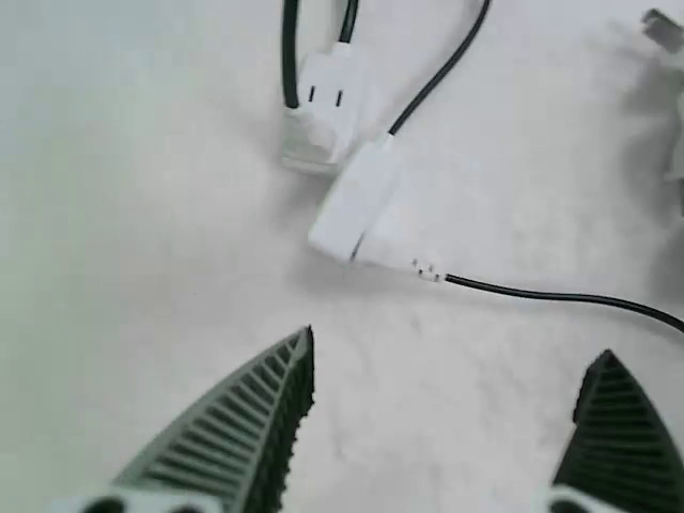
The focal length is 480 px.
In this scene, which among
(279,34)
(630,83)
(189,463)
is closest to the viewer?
(189,463)

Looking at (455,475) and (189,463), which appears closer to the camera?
(189,463)

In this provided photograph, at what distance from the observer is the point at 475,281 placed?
20.7 cm

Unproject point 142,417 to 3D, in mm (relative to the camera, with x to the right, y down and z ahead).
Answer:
(-98, 78, 239)

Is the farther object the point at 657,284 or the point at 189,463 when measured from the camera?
the point at 657,284

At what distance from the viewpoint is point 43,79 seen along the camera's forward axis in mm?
237

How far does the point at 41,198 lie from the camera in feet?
0.79

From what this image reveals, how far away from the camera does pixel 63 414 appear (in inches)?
9.66

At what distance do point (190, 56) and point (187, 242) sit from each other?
86 mm

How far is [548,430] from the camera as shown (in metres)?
0.21

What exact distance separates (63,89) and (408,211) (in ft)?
0.58

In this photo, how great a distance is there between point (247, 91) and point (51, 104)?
10.0 cm

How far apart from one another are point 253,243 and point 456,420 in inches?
4.81

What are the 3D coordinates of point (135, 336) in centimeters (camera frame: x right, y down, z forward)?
(-10.1, 3.8, 23.7)

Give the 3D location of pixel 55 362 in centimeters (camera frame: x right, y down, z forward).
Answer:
(-14.5, 5.3, 24.5)

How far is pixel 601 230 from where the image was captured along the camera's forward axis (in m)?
0.20

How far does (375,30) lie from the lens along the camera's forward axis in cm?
21.1

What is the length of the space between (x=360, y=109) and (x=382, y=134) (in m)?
0.02

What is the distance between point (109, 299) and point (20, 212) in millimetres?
64

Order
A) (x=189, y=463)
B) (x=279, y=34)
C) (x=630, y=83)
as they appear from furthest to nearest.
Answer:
(x=279, y=34)
(x=630, y=83)
(x=189, y=463)

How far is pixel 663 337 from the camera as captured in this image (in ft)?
0.66

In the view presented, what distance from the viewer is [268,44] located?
0.718 feet
